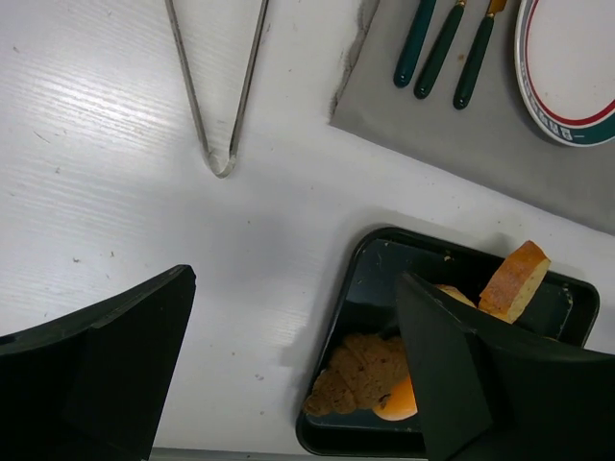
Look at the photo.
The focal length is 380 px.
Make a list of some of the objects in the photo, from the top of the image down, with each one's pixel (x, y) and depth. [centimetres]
white plate: [565, 49]; 36.1 cm
green handled cutlery: [408, 57]; 31.3 cm
green handled cutlery: [430, 70]; 32.3 cm
green handled cutlery: [467, 82]; 33.5 cm
gray placemat: [494, 142]; 36.4 cm
metal tongs: [221, 164]; 30.0 cm
bread slice: [508, 292]; 34.1 cm
black tray: [564, 309]; 46.3 cm
brown croissant: [362, 371]; 32.1 cm

